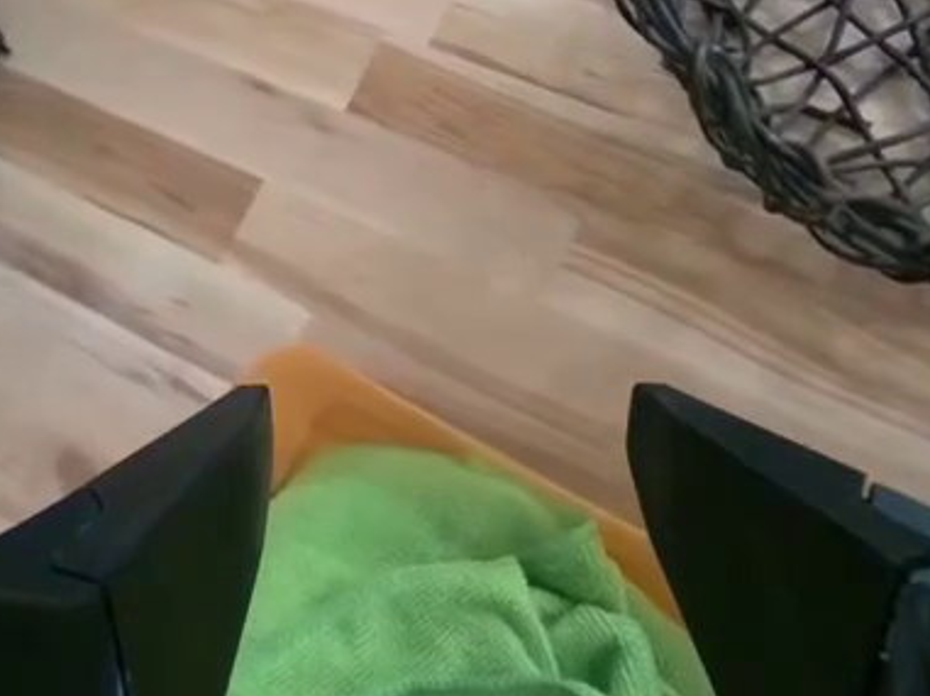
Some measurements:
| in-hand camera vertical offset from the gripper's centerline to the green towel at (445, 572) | down 12 cm |
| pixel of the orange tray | (323, 391) |
